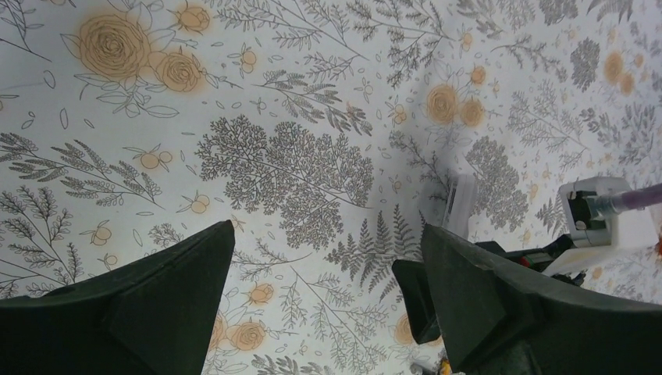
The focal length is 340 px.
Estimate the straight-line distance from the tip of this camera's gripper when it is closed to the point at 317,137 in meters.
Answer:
0.153

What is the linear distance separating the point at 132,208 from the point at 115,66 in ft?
0.320

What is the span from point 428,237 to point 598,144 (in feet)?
1.480

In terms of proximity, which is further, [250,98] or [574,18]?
[574,18]

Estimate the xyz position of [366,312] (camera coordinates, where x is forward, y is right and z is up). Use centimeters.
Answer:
(33.6, 3.4, -12.2)

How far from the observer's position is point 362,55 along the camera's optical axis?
0.292m

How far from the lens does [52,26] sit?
20.7 cm

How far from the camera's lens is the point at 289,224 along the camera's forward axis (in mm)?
289

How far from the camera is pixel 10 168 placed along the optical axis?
209 millimetres

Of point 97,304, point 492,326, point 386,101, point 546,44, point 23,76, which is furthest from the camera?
point 546,44

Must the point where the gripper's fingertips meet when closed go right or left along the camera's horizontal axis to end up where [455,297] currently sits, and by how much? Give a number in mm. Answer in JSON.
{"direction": "right", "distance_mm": 43}

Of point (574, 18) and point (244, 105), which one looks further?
point (574, 18)

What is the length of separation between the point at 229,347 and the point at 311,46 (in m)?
0.261

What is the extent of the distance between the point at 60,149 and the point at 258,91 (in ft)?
0.453

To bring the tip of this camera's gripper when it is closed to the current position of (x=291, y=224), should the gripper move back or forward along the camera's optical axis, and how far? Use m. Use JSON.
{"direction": "forward", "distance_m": 0.141}

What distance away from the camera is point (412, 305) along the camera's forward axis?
284 millimetres

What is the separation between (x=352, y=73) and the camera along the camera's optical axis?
29.1 cm

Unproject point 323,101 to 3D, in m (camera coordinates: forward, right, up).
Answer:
(0.285, -0.008, 0.076)

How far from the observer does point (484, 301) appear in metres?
0.090

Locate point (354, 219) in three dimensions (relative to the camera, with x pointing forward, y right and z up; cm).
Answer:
(31.4, 2.0, -2.7)

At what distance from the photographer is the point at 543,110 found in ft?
1.296

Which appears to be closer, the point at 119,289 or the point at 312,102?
the point at 119,289

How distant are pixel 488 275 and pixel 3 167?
27.7 cm

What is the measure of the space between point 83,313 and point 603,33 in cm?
57.1

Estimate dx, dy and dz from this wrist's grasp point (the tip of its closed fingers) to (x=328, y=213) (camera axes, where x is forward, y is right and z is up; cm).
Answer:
(15.3, -0.2, -0.2)

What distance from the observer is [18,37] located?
0.202 m

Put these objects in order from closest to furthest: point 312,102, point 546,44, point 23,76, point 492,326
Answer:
point 492,326 < point 23,76 < point 312,102 < point 546,44
